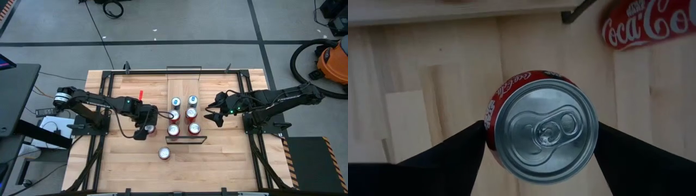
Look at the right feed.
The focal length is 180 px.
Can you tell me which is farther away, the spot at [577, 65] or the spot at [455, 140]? the spot at [577, 65]
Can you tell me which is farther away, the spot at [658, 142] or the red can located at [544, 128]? the spot at [658, 142]
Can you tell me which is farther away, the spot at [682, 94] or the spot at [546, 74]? the spot at [682, 94]
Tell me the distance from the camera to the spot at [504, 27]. 20.6 cm
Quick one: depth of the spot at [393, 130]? 20.4 cm
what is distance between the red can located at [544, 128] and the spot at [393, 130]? 19.9 cm
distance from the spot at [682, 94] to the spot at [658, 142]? 7.2 cm
